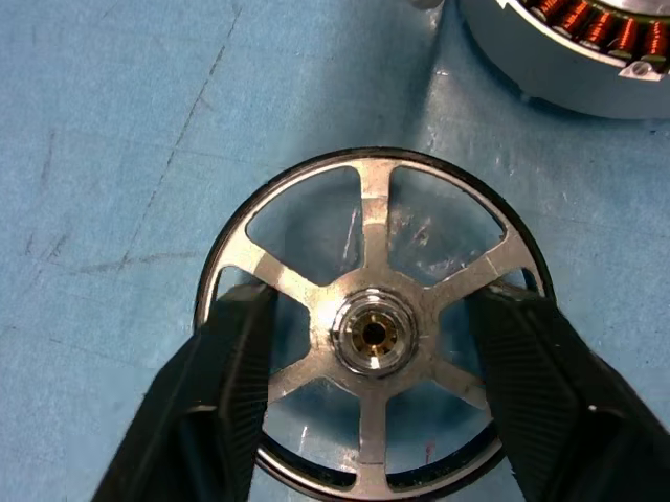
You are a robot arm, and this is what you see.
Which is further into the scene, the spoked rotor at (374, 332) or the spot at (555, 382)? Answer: the spoked rotor at (374, 332)
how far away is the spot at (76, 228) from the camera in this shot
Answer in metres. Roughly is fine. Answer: 0.14 m
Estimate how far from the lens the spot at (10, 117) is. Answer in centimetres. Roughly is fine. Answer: 14 cm
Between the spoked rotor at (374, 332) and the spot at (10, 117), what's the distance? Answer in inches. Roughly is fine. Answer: 6 in
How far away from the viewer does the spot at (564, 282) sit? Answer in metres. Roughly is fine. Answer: 0.12 m
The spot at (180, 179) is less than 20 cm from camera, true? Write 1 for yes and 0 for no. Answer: 1
